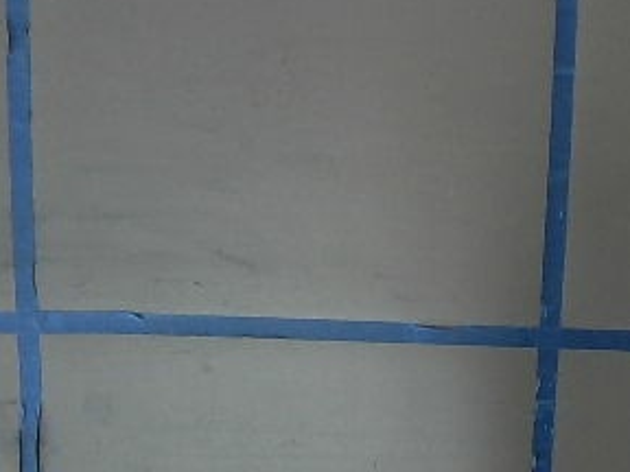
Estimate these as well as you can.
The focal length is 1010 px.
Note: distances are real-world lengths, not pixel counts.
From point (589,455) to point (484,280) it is 0.098 metres.
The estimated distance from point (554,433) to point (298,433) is 0.120 metres.
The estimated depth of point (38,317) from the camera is 0.486 metres.
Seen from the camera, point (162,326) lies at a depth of 0.479 metres.
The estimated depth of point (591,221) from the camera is 0.449 metres.
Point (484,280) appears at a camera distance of 0.458 metres.
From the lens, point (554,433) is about 0.461 metres away.
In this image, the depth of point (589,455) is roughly 0.460 metres.
